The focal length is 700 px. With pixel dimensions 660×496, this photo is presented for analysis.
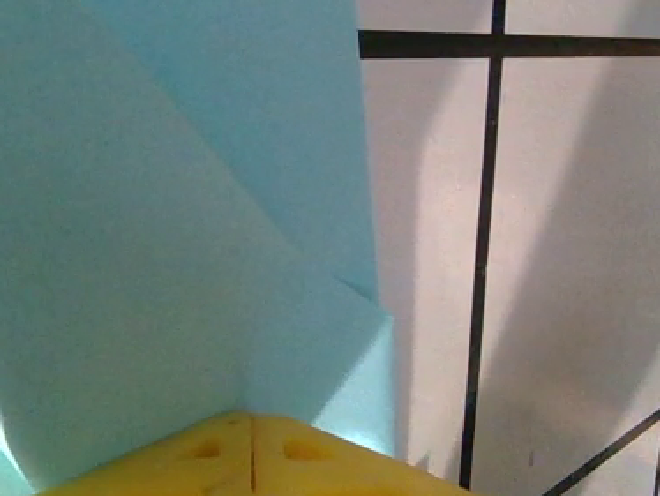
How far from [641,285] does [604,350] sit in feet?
0.068

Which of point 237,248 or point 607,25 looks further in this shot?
point 607,25

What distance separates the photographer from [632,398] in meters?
0.195

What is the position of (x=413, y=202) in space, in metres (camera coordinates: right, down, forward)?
(0.013, -0.007, 0.113)

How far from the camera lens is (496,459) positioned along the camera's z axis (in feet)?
0.491

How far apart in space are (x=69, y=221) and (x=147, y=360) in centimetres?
2.0

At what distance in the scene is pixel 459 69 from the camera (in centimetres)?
11.4

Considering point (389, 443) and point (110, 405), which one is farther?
point (389, 443)

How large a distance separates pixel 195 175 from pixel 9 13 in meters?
0.028

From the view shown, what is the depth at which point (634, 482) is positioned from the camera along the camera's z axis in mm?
209

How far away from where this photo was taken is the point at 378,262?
0.358 ft

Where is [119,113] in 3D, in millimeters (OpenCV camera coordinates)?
(-22, -14, 71)

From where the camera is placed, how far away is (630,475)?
8.14 inches

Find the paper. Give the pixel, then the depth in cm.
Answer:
(27,210), 6.6 cm

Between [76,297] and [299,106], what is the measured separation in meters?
0.038

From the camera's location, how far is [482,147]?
123mm

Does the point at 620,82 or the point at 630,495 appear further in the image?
the point at 630,495

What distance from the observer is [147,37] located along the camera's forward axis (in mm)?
73
